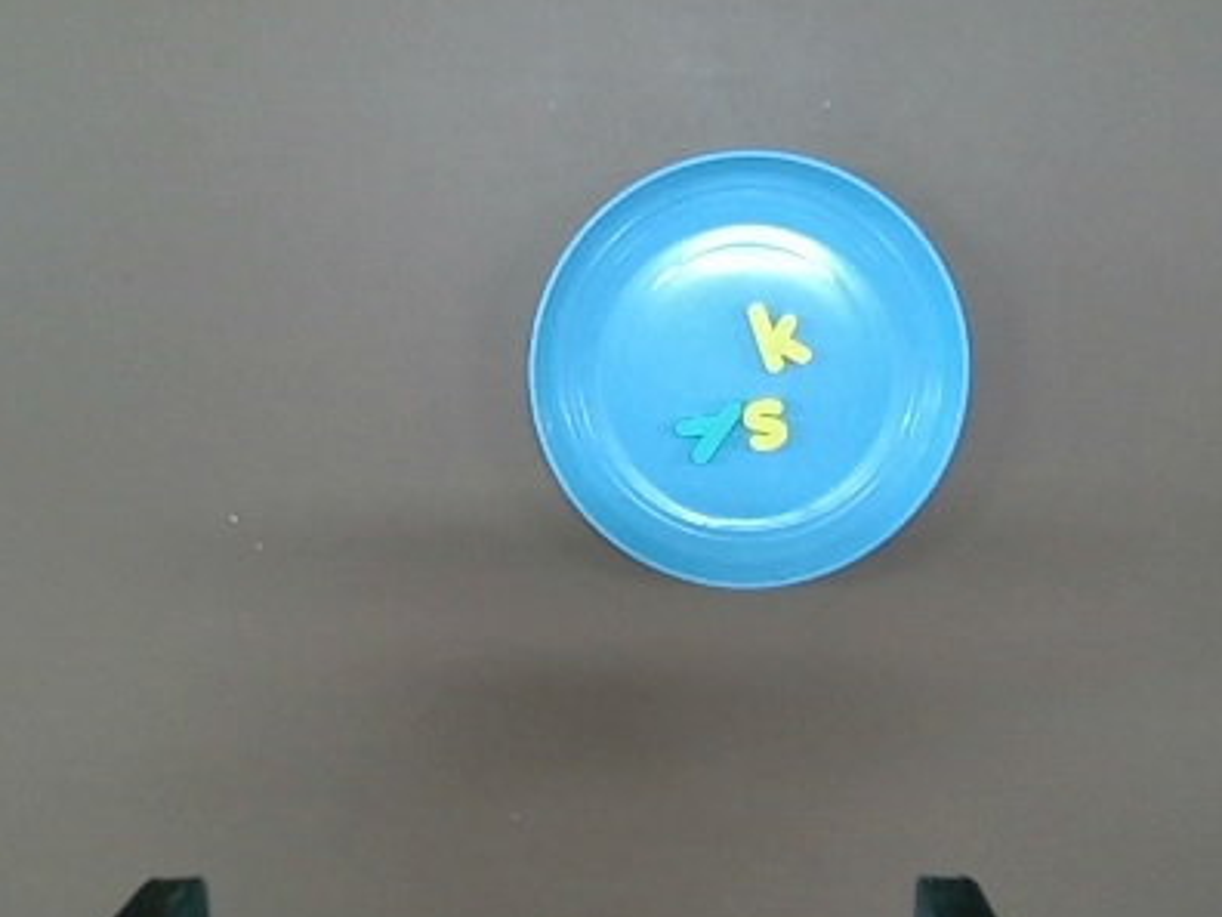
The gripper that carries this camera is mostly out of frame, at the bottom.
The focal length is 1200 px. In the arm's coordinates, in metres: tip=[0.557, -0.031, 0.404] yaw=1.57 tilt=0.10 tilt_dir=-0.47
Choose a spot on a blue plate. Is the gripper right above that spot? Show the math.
Blue plate: pixel (751, 338)
Going straight down, the gripper lands at: (658, 436)
Offset right in the image: about 0.043 m
Offset up in the image: about 0.045 m
Image right, in the arm's axes = (cos(yaw), sin(yaw)) = (cos(1.57), sin(1.57)) = (0.001, 1.000)
Image up, in the arm's axes = (-sin(yaw), cos(yaw)) = (-1.000, 0.001)
Move = offset right * image right + offset up * image up = 0.043 * (0.001, 1.000) + 0.045 * (-1.000, 0.001) = (-0.045, 0.043) m
Goal = tip + move = (0.557, -0.031) + (-0.045, 0.043) = (0.512, 0.012) m
Length of the move = sqrt((-0.045)^2 + 0.043^2) = 0.062 m
Lined up (within 0.02 m)? 0.062 >= 0.02, so no
